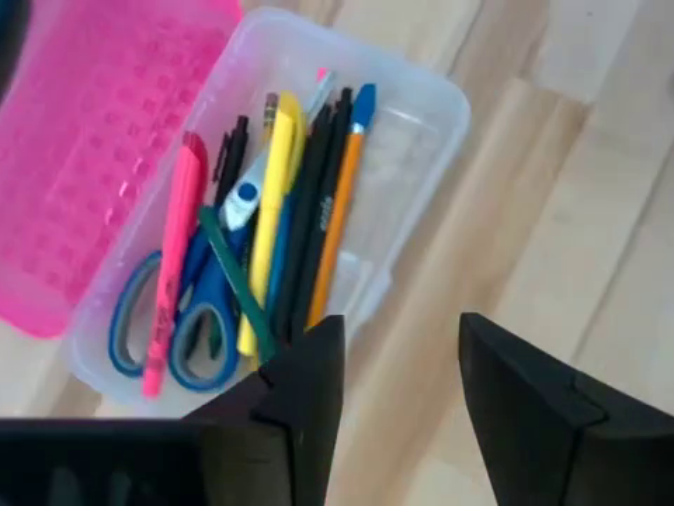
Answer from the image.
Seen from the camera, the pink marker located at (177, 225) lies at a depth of 237 mm.
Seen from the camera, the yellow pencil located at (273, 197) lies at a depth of 236 mm.
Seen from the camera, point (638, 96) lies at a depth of 230 mm.
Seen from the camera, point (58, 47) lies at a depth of 295 mm.
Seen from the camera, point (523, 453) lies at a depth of 71 mm.
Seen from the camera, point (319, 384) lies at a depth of 74 mm.
